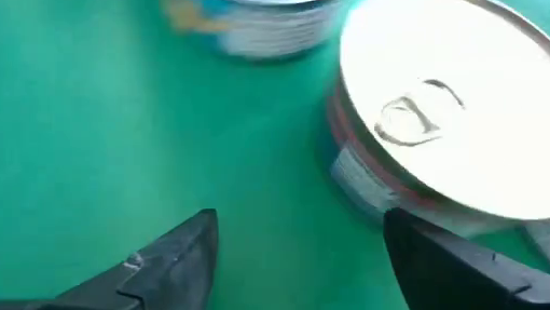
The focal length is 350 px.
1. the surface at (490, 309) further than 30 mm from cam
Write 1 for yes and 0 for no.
1
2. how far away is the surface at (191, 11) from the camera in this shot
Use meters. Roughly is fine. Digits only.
0.14
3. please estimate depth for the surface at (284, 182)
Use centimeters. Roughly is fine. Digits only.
13
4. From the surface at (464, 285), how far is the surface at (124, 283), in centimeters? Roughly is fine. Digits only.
7
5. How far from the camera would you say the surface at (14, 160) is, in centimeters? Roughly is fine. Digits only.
12
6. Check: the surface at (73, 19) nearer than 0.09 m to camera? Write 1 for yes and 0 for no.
0
